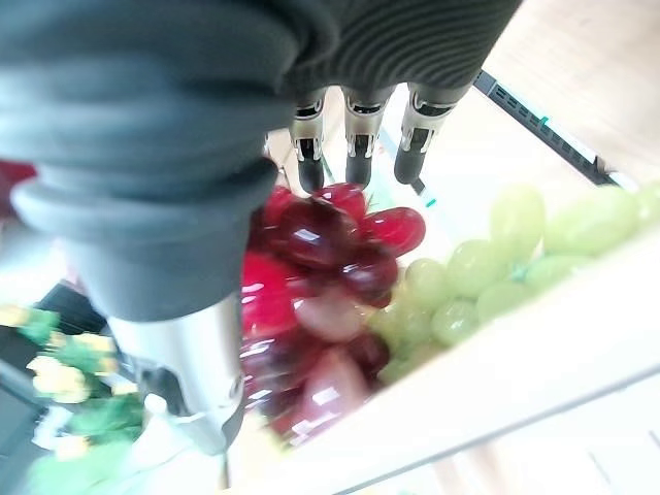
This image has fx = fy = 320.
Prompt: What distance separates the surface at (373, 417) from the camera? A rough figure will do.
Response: approx. 119 mm

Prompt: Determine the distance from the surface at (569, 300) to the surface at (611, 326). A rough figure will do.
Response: approx. 12 mm

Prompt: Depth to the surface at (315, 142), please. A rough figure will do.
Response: approx. 150 mm

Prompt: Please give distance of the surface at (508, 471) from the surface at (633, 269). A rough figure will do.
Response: approx. 131 mm

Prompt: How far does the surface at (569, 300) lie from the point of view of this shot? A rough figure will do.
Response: approx. 96 mm

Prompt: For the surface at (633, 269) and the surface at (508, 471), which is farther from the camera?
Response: the surface at (508, 471)

